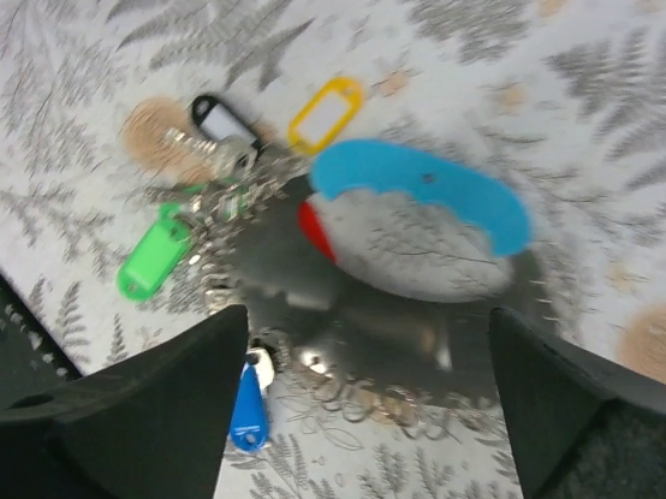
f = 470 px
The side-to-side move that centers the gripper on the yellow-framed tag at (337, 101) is 1.7 centimeters to the left.
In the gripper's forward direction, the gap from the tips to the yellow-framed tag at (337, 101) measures 14.4 centimeters.
